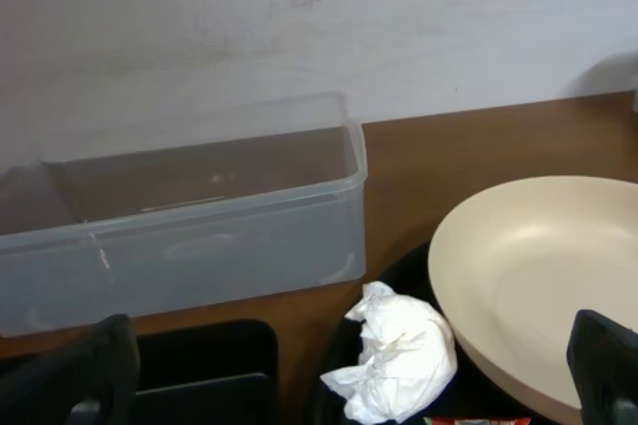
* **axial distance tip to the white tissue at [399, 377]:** 9.9 cm
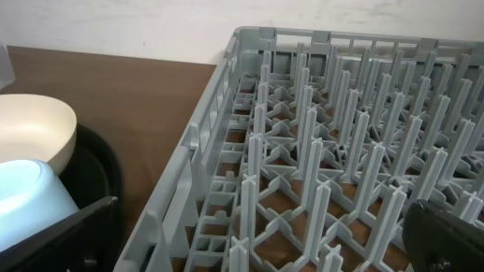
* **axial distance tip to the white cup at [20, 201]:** 8.3 cm
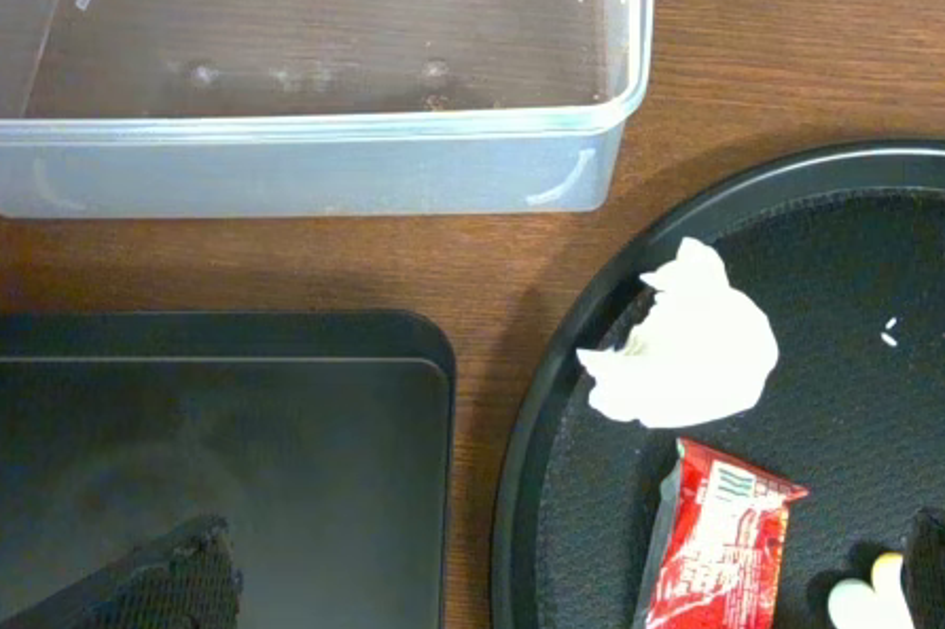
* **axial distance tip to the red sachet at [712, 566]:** 12.1 cm
